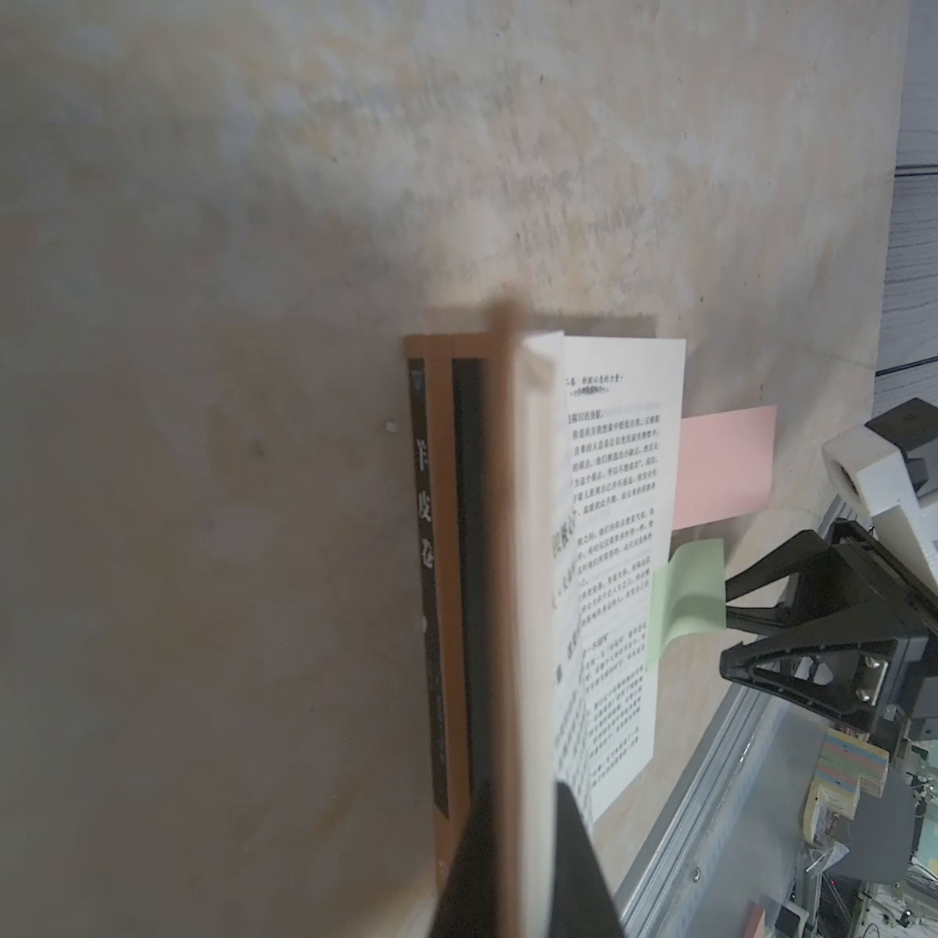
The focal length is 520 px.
(1) Relative to my fingertips, how far to the side is the note at (x=689, y=600), in centimeters? Leave out the unit. Positive means right.
Solution: 10.1
(2) Quick check: fingertips to the note at (x=689, y=600), along the approach axis, how far, in centimeters? Leave out the unit.
Solution: 15.7
